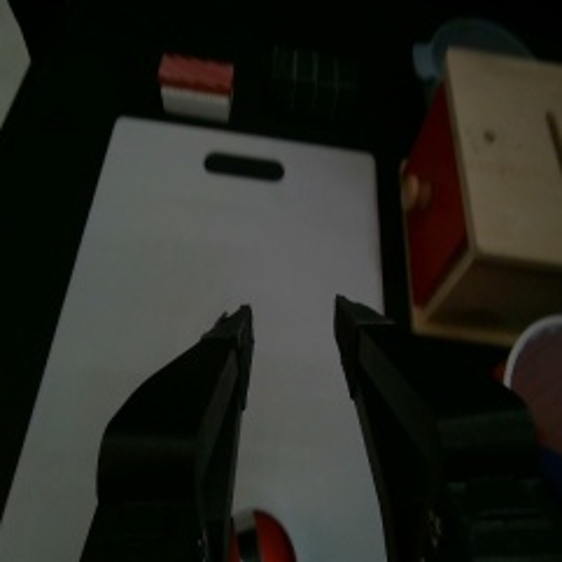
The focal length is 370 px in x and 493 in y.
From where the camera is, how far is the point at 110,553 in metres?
0.064

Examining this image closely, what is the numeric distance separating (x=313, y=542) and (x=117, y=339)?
0.563 ft

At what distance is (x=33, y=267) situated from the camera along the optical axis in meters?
0.285

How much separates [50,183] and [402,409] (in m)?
0.335

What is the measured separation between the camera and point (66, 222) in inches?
11.84

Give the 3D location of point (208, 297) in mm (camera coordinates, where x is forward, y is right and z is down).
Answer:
(282, -56, 9)

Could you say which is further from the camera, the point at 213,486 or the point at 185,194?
the point at 185,194

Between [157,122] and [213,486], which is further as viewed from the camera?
[157,122]

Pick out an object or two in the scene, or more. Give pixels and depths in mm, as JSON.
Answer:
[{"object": "white board", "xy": [211, 281], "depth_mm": 287}]

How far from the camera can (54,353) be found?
0.849 ft

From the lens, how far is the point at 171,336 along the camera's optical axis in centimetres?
26.9

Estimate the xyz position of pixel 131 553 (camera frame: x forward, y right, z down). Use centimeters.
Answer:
(6.4, -2.7, 3.6)

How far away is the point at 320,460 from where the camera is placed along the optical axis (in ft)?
0.823

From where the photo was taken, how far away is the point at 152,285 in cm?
28.3

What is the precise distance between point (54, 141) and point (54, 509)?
0.788 ft

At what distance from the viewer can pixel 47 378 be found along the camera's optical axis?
0.828 feet

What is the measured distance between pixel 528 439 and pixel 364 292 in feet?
0.737

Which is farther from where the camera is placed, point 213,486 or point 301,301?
point 301,301
